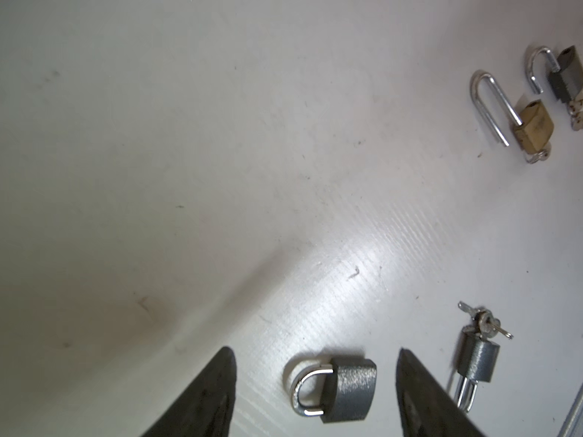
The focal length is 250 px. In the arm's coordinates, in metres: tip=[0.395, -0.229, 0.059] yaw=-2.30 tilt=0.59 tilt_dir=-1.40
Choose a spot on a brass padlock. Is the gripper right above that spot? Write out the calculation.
Brass padlock: pixel (534, 132)
Spot straight below the gripper: (283, 322)
Gap right in the image: about 0.195 m
Gap up in the image: about 0.115 m
Image right, in the arm's axes = (cos(yaw), sin(yaw)) = (cos(-2.30), sin(-2.30)) = (-0.666, -0.746)
Image up, in the arm's axes = (-sin(yaw), cos(yaw)) = (0.746, -0.666)
Move = gap right * image right + gap up * image up = 0.195 * (-0.666, -0.746) + 0.115 * (0.746, -0.666) = (-0.044, -0.222) m
New position = tip + move = (0.395, -0.229) + (-0.044, -0.222) = (0.351, -0.451) m
Distance to move = sqrt((-0.044)^2 + (-0.222)^2) = 0.226 m
Lined up (within 0.02 m)? 0.226 >= 0.02, so no
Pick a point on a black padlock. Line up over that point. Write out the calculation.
Black padlock: pixel (351, 373)
Spot straight below the gripper: (283, 322)
Gap right in the image: about 0.037 m
Gap up in the image: about -0.030 m
Image right, in the arm's axes = (cos(yaw), sin(yaw)) = (cos(-2.30), sin(-2.30)) = (-0.666, -0.746)
Image up, in the arm's axes = (-sin(yaw), cos(yaw)) = (0.746, -0.666)
Move = gap right * image right + gap up * image up = 0.037 * (-0.666, -0.746) + (-0.030) * (0.746, -0.666) = (-0.047, -0.008) m
New position = tip + move = (0.395, -0.229) + (-0.047, -0.008) = (0.348, -0.237) m
Distance to move = sqrt((-0.047)^2 + (-0.008)^2) = 0.048 m
Lined up already (within 0.02 m)? 0.048 >= 0.02, so no
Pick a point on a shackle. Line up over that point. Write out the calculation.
Shackle: pixel (479, 75)
Spot straight below the gripper: (283, 322)
Gap right in the image: about 0.142 m
Gap up in the image: about 0.149 m
Image right, in the arm's axes = (cos(yaw), sin(yaw)) = (cos(-2.30), sin(-2.30)) = (-0.666, -0.746)
Image up, in the arm's axes = (-sin(yaw), cos(yaw)) = (0.746, -0.666)
Move = gap right * image right + gap up * image up = 0.142 * (-0.666, -0.746) + 0.149 * (0.746, -0.666) = (0.017, -0.205) m
New position = tip + move = (0.395, -0.229) + (0.017, -0.205) = (0.412, -0.434) m
Distance to move = sqrt(0.017^2 + (-0.205)^2) = 0.206 m
Lined up already (within 0.02 m)? 0.206 >= 0.02, so no
